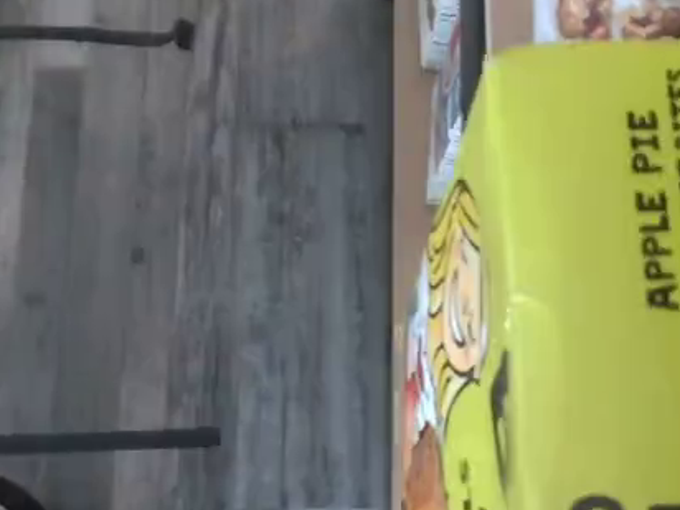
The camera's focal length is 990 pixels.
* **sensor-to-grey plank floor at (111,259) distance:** 107.8 cm
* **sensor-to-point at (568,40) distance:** 30.6 cm
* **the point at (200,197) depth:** 110.3 cm
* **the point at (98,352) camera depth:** 104.3 cm
